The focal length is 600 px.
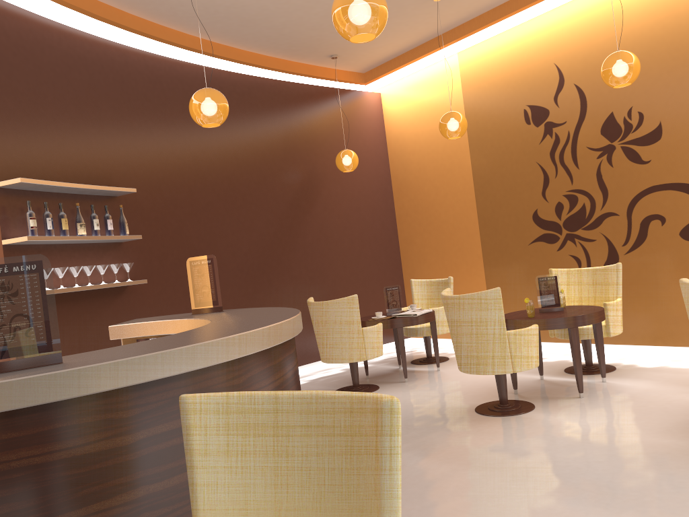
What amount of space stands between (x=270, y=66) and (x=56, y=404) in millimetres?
6103

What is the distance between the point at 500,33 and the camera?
7.25 metres

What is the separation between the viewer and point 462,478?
3500mm

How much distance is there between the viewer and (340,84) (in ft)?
28.1

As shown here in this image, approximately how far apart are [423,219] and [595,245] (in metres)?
2.58

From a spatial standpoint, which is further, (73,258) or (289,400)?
(73,258)

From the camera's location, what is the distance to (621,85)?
4.98 metres

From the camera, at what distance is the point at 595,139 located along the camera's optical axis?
6438mm

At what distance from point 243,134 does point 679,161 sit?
15.6 ft

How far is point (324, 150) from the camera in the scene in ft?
26.9

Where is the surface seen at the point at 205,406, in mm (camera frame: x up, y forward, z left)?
(-434, 1753, 408)

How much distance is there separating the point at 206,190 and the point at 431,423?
3675 millimetres

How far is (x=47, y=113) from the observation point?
16.9ft

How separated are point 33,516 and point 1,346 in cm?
60

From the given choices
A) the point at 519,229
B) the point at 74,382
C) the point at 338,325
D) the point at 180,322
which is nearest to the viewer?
the point at 74,382

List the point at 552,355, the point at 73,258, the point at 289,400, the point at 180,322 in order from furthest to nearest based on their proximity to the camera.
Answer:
1. the point at 552,355
2. the point at 73,258
3. the point at 180,322
4. the point at 289,400

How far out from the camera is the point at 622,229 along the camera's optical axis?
6.30 m

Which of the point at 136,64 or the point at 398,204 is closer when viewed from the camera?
the point at 136,64

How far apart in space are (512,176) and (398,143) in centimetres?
206

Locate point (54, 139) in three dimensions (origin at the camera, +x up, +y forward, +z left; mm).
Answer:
(1033, 5188, 2519)

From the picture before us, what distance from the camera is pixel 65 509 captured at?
2.03m

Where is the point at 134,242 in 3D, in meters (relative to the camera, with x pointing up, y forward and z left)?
(0.16, 5.88, 2.07)

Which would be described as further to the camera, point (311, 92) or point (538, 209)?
point (311, 92)
